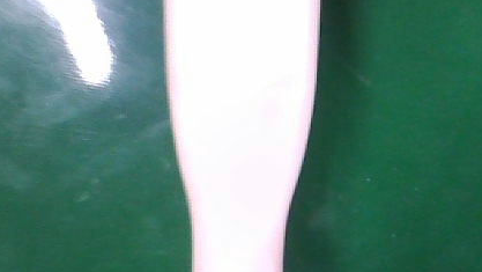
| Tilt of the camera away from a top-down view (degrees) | 6 |
